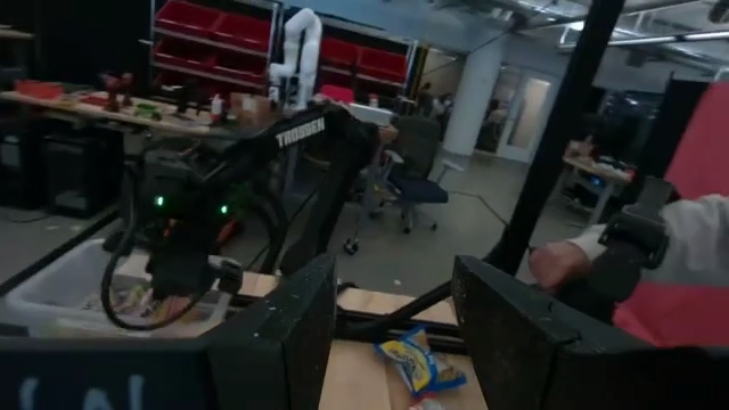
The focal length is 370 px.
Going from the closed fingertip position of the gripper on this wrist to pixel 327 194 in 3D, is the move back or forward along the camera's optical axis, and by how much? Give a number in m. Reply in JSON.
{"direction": "forward", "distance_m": 0.554}

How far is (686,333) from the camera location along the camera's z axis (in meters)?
2.250

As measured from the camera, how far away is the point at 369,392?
624 millimetres

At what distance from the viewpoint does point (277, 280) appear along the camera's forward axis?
0.847 metres

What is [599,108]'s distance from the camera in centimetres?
532.2

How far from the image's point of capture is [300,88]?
2.545 m

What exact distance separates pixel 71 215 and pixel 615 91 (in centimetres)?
642.4

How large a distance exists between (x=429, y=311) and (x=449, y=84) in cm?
490.4

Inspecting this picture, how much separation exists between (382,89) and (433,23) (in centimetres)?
137.9

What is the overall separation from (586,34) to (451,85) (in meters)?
5.004

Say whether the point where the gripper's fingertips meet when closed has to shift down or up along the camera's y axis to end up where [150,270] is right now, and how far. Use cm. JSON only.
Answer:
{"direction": "down", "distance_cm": 5.9}

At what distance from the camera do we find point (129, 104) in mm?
2862

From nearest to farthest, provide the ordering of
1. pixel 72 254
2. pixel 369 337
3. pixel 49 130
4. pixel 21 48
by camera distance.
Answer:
pixel 72 254 → pixel 369 337 → pixel 49 130 → pixel 21 48

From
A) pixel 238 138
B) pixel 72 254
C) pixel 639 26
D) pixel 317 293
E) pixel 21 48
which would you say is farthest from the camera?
pixel 639 26

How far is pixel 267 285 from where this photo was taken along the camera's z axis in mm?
826

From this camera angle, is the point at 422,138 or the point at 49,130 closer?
the point at 49,130

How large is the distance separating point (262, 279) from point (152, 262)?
1.297 ft

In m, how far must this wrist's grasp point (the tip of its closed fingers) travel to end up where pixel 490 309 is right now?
0.033

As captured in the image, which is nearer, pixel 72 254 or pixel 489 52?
pixel 72 254

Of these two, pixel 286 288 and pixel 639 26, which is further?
pixel 639 26

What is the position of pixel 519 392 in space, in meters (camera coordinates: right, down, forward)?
(0.029, 0.035, 0.070)

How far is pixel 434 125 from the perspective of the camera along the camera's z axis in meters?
3.575

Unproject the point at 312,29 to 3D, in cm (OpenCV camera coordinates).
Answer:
(-34.9, -115.7, 236.1)

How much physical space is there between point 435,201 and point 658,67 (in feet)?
12.957

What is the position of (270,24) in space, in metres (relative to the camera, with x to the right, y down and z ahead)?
(-1.100, -2.104, 4.182)

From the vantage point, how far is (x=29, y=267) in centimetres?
201.3

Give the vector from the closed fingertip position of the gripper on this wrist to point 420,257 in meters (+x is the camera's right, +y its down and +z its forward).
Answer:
(0.445, 0.395, 3.011)
